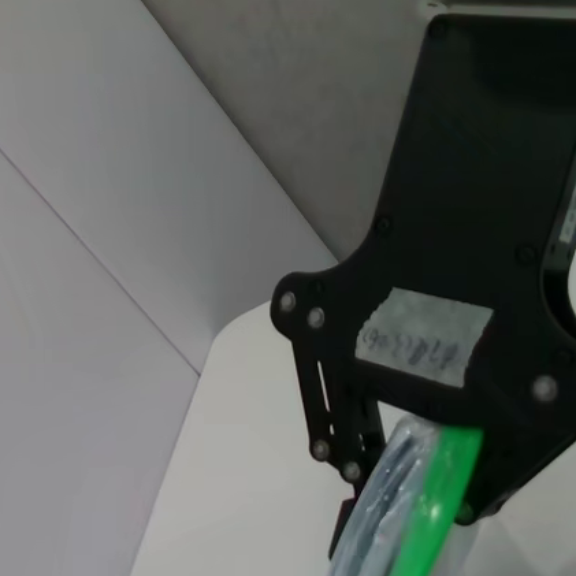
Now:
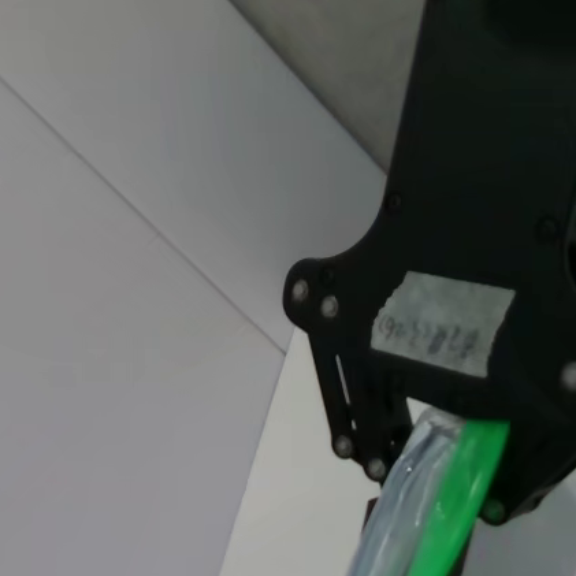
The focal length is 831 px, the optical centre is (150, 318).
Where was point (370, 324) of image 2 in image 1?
[355, 335]
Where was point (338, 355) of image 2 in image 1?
[320, 362]
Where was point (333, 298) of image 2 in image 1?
[319, 310]
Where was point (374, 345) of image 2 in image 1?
[357, 354]
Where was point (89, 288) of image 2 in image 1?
[18, 301]
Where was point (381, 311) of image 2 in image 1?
[366, 323]
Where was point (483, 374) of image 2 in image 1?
[460, 384]
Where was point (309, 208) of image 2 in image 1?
[231, 240]
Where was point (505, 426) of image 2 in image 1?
[479, 433]
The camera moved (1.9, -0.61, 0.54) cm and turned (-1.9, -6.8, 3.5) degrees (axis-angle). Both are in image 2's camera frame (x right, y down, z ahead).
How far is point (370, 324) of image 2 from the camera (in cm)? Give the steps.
Same point in image 1: (355, 335)
Lens distortion: small
Corrected for the turn = (355, 335) rotated by (1.9, 6.8, -3.5) degrees = (463, 291)
Disparity in x = 463 - 370 = 93 px
Pixels from centre = 463 - 150 = 313 px
Depth = (focal length * move right - pixels from centre * move ahead) / disparity = (831 * 1.9 - 313 * 0.54) / 93 = (1578.9 - 169.02) / 93 = 1409.88 / 93 = 15.2 cm
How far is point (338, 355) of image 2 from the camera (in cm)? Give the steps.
Same point in image 1: (320, 362)
Lens distortion: small
Corrected for the turn = (320, 362) rotated by (1.9, 6.8, -3.5) degrees = (427, 322)
Disparity in x = 427 - 338 = 89 px
Pixels from centre = 427 - 150 = 277 px
Depth = (focal length * move right - pixels from centre * move ahead) / disparity = (831 * 1.9 - 277 * 0.54) / 89 = (1578.9 - 149.58) / 89 = 1429.32 / 89 = 16.1 cm
